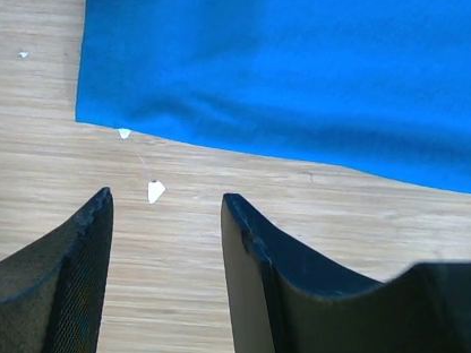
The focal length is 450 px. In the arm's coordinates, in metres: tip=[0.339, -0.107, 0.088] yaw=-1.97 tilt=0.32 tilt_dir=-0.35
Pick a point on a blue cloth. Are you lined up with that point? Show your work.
Blue cloth: pixel (331, 17)
Spot straight below the gripper: (173, 103)
Offset right in the image ≈ 0.067 m
Offset up in the image ≈ 0.042 m
Image right, in the arm's axes = (cos(yaw), sin(yaw)) = (cos(-1.97), sin(-1.97)) = (-0.389, -0.921)
Image up, in the arm's axes = (-sin(yaw), cos(yaw)) = (0.921, -0.389)
Move = offset right · image right + offset up · image up = 0.067 · (-0.389, -0.921) + 0.042 · (0.921, -0.389) = (0.013, -0.078) m
Goal = tip + move = (0.339, -0.107) + (0.013, -0.078) = (0.352, -0.185) m
Length of the move = √(0.013² + (-0.078)²) = 0.079 m
Lined up (within 0.02 m)? 0.079 ≥ 0.02, so no
